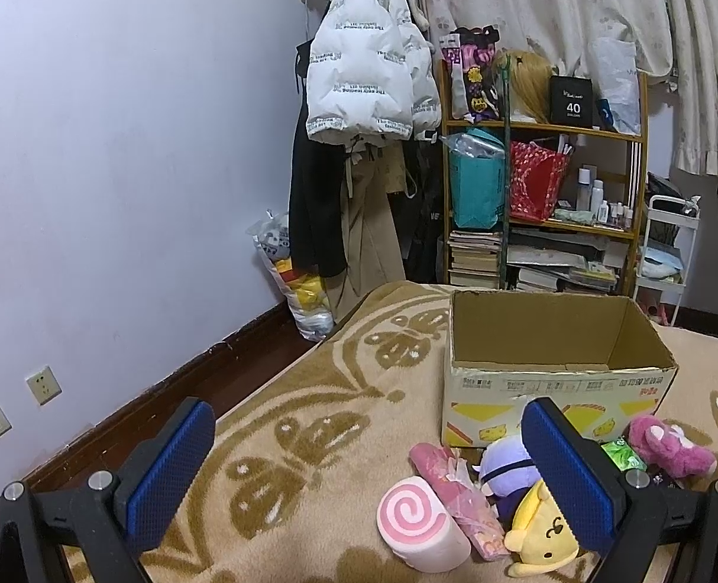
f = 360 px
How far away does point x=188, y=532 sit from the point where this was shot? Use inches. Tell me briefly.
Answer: Somewhere near 10.7 inches.
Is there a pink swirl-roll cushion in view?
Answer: yes
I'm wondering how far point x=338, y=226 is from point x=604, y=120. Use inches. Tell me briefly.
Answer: Close to 38.3 inches.
